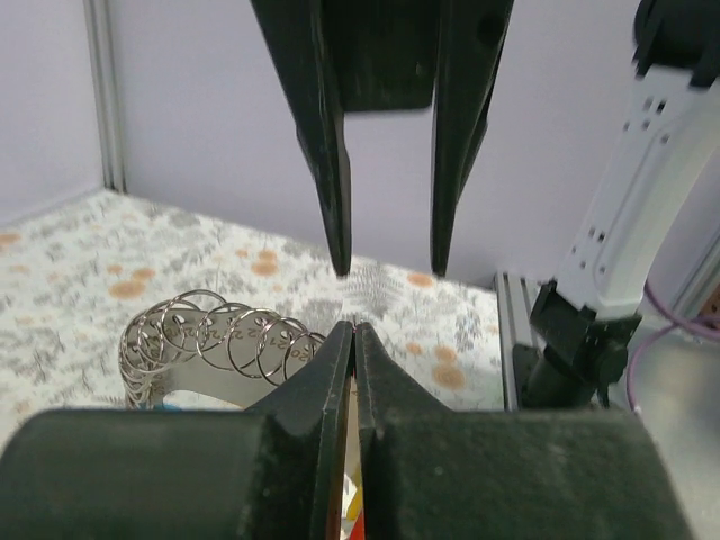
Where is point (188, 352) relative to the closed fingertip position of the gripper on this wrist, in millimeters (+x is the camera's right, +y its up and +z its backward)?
(-56, -8, -1)

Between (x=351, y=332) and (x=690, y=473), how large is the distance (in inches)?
19.02

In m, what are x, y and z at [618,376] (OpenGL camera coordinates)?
(0.242, -0.095, -0.411)

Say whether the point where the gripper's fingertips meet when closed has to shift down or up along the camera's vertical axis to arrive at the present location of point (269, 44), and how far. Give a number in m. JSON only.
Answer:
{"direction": "up", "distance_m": 0.089}

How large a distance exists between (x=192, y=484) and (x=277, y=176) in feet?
2.554

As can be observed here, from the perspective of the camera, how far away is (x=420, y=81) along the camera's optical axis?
0.574ft

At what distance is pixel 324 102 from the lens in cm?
14.0

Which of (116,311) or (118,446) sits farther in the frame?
(116,311)

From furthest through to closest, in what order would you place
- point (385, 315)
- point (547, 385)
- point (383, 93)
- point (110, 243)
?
point (110, 243) → point (385, 315) → point (547, 385) → point (383, 93)

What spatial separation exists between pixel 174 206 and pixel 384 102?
677 mm

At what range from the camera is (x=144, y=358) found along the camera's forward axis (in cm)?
14.9

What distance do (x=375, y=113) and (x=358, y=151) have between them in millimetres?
546

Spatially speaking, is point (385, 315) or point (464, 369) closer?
point (464, 369)

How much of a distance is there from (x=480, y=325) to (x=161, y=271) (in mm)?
444

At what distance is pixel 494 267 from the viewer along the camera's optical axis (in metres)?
0.767

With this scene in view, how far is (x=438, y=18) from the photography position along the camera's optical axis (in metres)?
0.134

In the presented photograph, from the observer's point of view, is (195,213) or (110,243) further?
(195,213)

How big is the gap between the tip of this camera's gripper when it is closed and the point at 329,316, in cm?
41.9

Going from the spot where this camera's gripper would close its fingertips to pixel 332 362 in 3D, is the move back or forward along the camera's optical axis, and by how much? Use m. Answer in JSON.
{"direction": "back", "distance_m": 0.044}

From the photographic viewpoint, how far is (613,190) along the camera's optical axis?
1.159 feet

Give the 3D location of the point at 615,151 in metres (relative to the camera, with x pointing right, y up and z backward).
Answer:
(0.205, 0.101, -0.351)

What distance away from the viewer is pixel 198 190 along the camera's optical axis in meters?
0.820

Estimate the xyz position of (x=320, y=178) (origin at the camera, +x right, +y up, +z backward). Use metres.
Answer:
(-0.014, 0.033, -0.148)

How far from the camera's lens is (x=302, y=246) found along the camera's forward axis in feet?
2.362

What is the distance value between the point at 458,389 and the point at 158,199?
0.677 m

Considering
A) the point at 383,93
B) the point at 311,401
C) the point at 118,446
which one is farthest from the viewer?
the point at 383,93

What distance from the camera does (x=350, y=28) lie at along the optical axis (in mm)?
155
